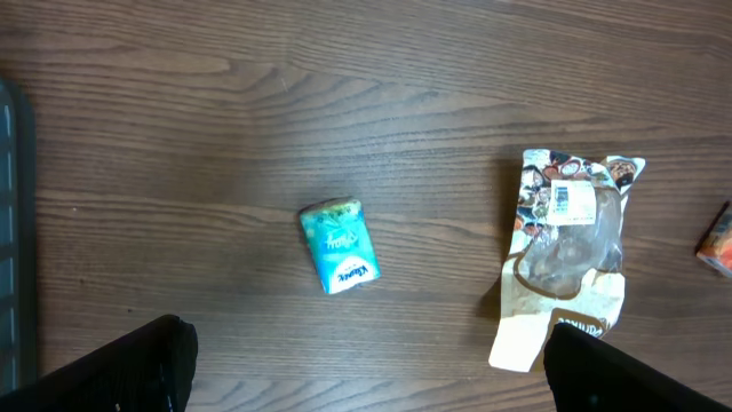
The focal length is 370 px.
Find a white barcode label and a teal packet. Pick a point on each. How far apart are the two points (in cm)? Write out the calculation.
White barcode label: at (573, 201), depth ≈ 32.2 cm
Teal packet: at (334, 224), depth ≈ 31.0 cm
Difference across the image ≈ 20.8 cm
Depth difference = 32.2 − 31.0 = 1.2 cm
Total distance = √(difference across the image² + depth difference²) = √(20.8² + 1.2²) = 20.8 cm
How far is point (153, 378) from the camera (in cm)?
8.2
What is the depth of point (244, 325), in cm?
33.5
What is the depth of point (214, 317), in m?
0.330
